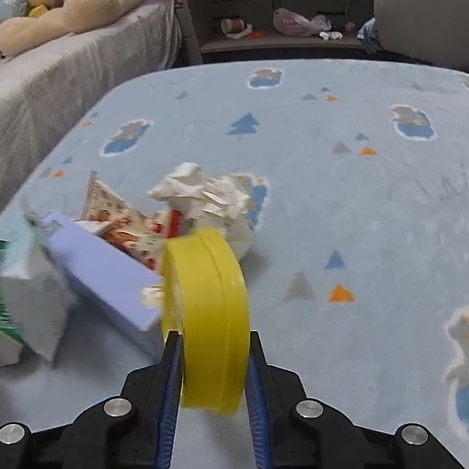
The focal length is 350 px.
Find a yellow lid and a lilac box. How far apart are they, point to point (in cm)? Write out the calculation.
Yellow lid: at (204, 306), depth ≈ 10.8 cm
Lilac box: at (103, 275), depth ≈ 20.2 cm
Difference in the image plane ≈ 6.3 cm
Depth difference = 20.2 - 10.8 = 9.4 cm
Straight-line distance = sqrt(difference in the image plane^2 + depth difference^2) = sqrt(6.3^2 + 9.4^2) = 11.3 cm
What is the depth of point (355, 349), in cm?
18.7
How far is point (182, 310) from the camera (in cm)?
11.1
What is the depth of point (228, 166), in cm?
33.0
